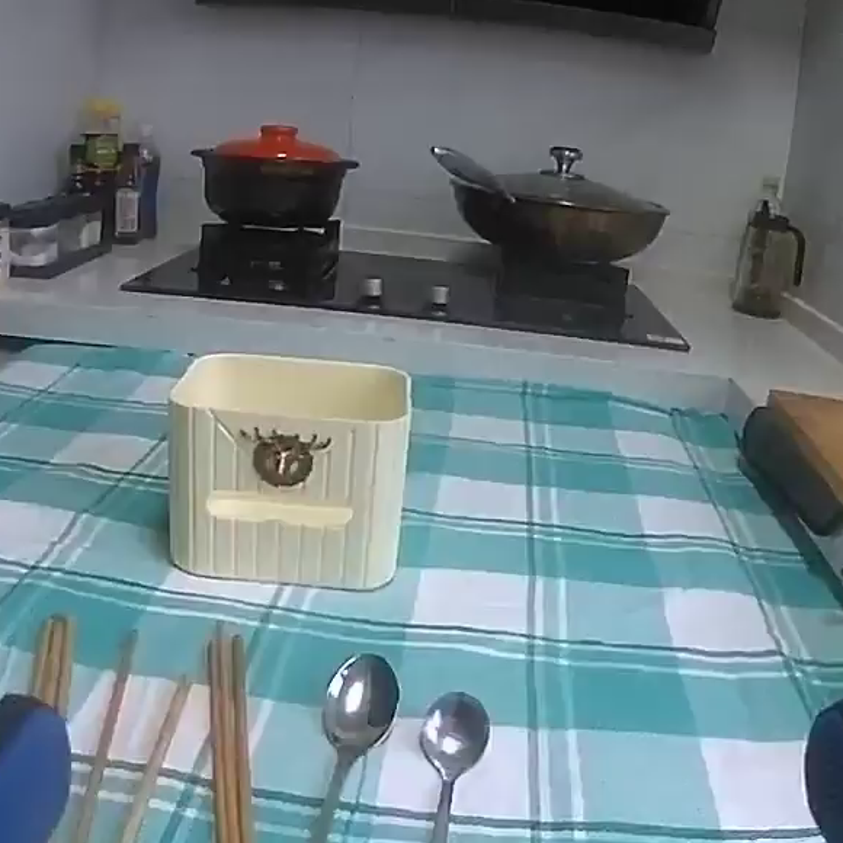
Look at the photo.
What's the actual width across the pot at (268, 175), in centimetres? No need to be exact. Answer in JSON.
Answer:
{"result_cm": 21}
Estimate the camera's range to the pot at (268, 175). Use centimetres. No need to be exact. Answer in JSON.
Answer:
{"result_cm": 120}
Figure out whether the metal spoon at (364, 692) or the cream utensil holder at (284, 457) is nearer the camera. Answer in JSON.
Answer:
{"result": "metal spoon"}
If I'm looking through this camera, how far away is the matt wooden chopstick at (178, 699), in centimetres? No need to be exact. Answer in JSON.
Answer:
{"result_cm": 46}
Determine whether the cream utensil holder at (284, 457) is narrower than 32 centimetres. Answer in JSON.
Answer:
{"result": true}
